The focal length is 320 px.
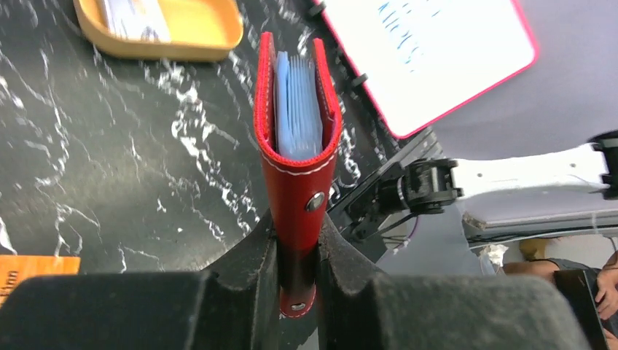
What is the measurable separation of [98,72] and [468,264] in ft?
2.79

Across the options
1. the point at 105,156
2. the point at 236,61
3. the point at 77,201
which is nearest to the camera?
the point at 77,201

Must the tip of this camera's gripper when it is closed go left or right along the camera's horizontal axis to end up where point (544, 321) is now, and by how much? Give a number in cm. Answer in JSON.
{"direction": "right", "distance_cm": 2.6}

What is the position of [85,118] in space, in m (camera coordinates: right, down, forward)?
(-0.244, -0.067, 0.349)

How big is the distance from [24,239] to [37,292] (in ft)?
1.16

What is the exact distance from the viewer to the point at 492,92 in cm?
64.9

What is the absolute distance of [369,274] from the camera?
0.08 meters

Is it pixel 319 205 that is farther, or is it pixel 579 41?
pixel 579 41

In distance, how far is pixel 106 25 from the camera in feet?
1.21

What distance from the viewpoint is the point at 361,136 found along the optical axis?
651 mm

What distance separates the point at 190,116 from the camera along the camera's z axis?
1.408ft

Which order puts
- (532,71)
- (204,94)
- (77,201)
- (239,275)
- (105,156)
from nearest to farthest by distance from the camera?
(239,275) → (77,201) → (105,156) → (204,94) → (532,71)

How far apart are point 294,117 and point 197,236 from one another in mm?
340

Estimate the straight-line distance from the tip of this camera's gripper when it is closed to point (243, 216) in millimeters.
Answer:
303

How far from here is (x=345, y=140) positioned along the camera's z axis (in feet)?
2.02

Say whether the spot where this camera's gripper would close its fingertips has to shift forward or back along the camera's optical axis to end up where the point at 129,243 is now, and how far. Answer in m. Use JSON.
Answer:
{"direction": "forward", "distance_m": 0.194}

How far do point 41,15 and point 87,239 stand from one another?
0.845 ft

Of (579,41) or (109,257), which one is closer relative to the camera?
(109,257)

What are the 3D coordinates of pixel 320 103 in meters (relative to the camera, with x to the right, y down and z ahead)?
(0.005, -0.022, 0.093)

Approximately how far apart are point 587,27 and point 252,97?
57.2 centimetres

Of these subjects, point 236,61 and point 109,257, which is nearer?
point 109,257

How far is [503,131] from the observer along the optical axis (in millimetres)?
669

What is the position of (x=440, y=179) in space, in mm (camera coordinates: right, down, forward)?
(214, 2, 490)

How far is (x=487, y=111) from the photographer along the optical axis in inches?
26.42

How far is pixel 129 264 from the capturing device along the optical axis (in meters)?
0.34

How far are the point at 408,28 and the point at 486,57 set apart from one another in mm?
160

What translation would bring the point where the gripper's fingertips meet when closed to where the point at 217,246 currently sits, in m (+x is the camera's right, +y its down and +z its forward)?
(-0.108, 0.071, 0.255)
